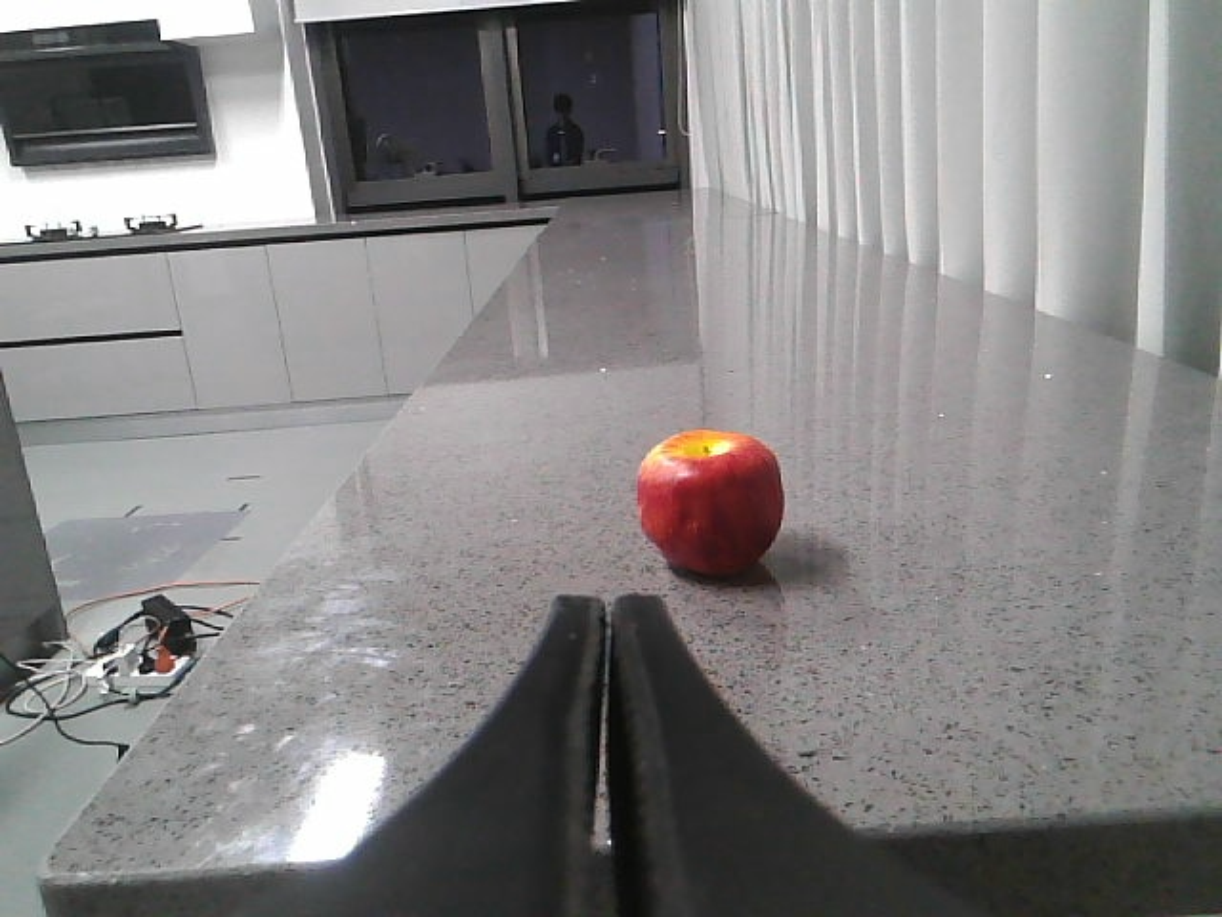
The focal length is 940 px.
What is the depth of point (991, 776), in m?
0.307
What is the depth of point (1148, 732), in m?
0.322
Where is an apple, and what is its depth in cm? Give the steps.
Location: (711, 497)
Edge pixels: (711, 430), (711, 575)
Apparent size = 575 - 430 = 145 px
Real size ≈ 7.2 cm
Distance from the camera = focal length · real size / apparent size = 940 · 7.2 / 145 = 46.7 cm
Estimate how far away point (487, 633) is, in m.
0.426
